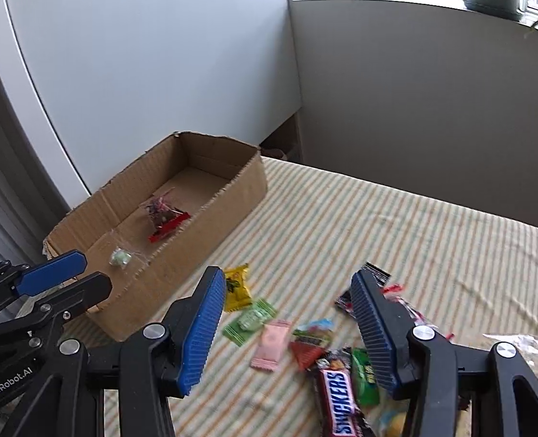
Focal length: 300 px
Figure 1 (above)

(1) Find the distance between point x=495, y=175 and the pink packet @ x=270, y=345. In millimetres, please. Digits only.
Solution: 706
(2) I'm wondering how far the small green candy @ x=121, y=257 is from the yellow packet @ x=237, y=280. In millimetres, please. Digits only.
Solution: 143
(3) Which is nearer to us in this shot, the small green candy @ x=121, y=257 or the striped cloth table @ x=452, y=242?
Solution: striped cloth table
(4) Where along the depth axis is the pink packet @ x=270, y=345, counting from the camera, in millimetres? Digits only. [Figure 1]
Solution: 232
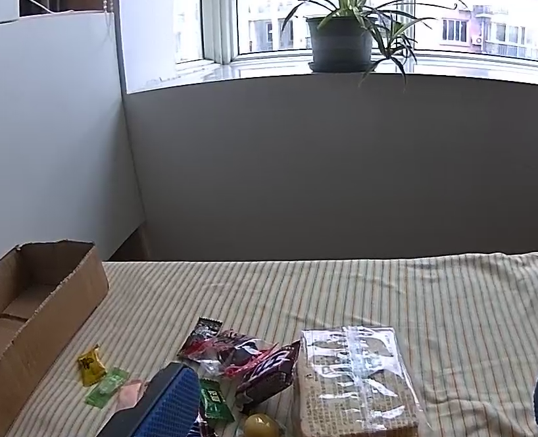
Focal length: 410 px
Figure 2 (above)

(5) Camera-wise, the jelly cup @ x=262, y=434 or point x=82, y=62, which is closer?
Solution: jelly cup @ x=262, y=434
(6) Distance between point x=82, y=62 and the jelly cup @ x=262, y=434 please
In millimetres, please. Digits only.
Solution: 764
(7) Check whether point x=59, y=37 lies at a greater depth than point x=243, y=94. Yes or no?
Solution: No
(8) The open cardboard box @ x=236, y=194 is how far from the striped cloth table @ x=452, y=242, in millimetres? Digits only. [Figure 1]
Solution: 235
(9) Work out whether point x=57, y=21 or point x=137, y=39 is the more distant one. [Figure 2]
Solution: point x=137, y=39
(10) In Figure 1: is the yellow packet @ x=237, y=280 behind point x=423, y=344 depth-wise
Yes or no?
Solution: Yes
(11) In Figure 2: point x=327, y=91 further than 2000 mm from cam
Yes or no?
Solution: No
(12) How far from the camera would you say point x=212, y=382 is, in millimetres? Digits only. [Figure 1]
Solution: 216
